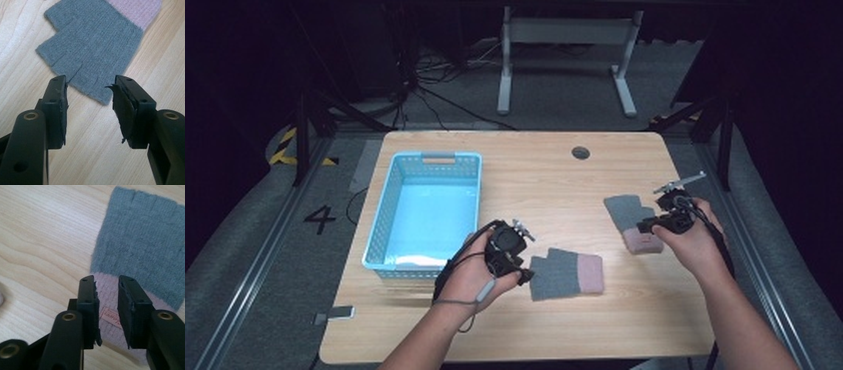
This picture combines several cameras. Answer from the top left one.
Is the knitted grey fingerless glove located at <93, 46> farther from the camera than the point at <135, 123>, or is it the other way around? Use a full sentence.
When the knitted grey fingerless glove located at <93, 46> and the point at <135, 123> are compared by camera distance, the farther is the knitted grey fingerless glove located at <93, 46>.
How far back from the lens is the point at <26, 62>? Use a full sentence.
The depth of the point at <26, 62> is 172 mm.
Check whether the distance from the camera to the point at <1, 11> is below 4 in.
nope
